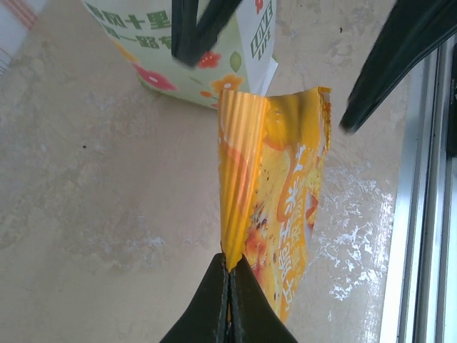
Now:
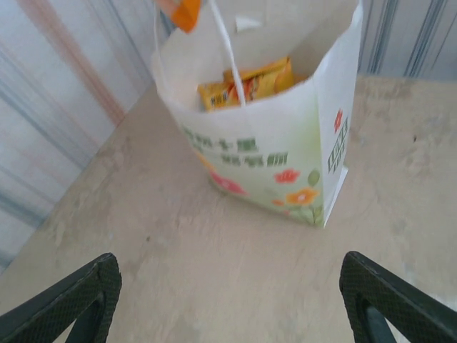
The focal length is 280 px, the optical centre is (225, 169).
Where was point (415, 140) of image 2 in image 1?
[341, 31]
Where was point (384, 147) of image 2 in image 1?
[313, 40]
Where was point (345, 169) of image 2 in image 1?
[275, 63]
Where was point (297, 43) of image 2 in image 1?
out of view
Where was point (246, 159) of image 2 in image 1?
[163, 40]
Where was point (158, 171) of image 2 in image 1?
[85, 78]
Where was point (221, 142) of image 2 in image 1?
[131, 19]
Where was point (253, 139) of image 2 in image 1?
[163, 13]
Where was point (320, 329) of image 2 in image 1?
hidden
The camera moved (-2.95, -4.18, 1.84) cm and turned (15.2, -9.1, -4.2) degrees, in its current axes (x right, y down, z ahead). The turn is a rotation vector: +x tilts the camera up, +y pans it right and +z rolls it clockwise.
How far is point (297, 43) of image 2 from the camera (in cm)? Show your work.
In image 1: out of view, so can't triangulate
Estimated depth: about 34.9 cm
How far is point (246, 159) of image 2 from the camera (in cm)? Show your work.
In image 1: (163, 40)
Lens distortion: small
With the camera's turn undone = (163, 40) rotated by (-15.2, 9.1, 4.2) degrees = (218, 121)
Parallax in y = 121 - 159 = -38 px
Pixels from centre = 121 - 169 = -48 px
Depth = (focal length * move down - pixels from centre * move ahead) / parallax = (280 * (-4.18) - (-48) * 1.84) / (-38) = (-1170.4 - (-88.32)) / (-38) = -1082.08 / (-38) = 28.5 cm
